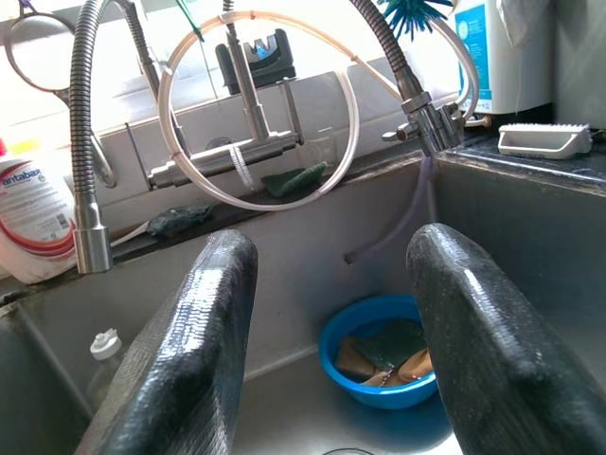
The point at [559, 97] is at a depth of 39.3 cm.
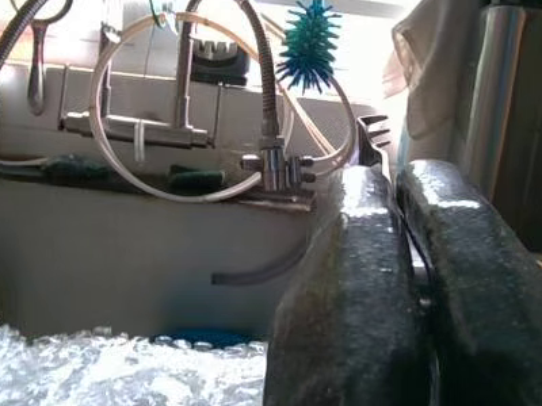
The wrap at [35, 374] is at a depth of 19.7 cm.
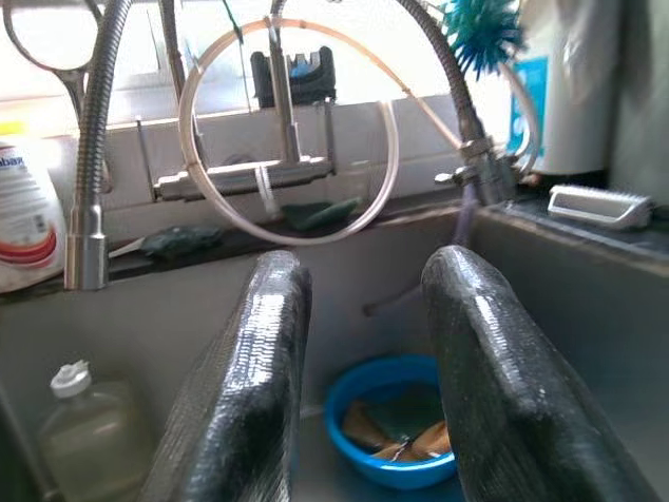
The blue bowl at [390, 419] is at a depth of 45.6 cm.
